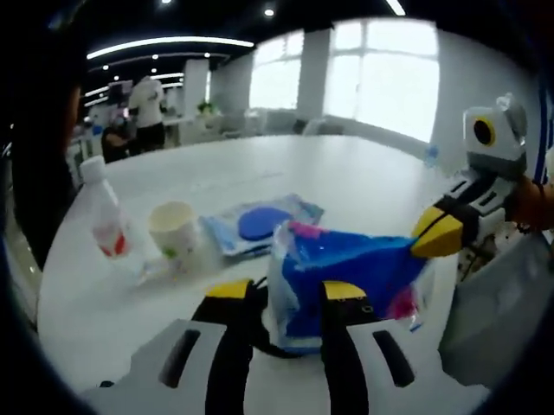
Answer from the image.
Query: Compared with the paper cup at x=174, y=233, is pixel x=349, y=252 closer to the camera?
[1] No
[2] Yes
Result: [2] Yes
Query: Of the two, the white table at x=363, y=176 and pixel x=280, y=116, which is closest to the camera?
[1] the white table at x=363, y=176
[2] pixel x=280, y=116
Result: [1] the white table at x=363, y=176
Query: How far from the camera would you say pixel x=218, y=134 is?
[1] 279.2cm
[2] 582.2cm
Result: [1] 279.2cm
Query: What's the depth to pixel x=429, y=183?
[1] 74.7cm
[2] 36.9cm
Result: [1] 74.7cm
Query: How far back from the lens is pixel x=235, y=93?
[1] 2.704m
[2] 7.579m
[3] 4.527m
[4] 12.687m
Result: [3] 4.527m
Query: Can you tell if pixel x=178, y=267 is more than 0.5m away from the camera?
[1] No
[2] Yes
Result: [1] No
